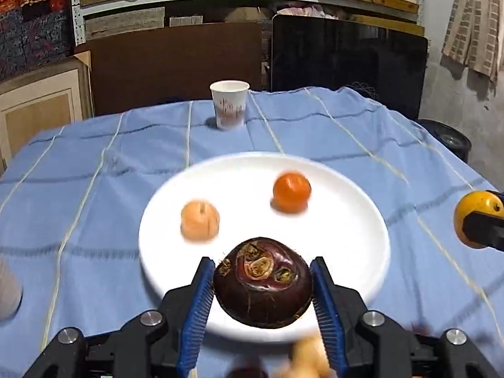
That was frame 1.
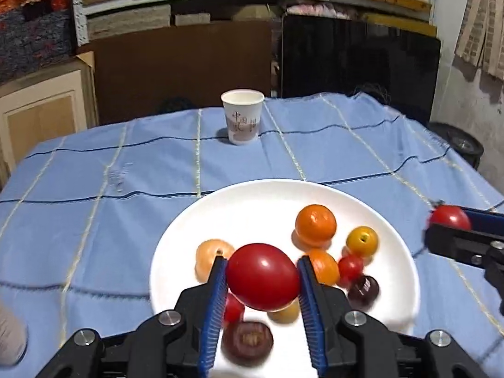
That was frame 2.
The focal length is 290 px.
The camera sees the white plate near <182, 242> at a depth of 28.1 centimeters.
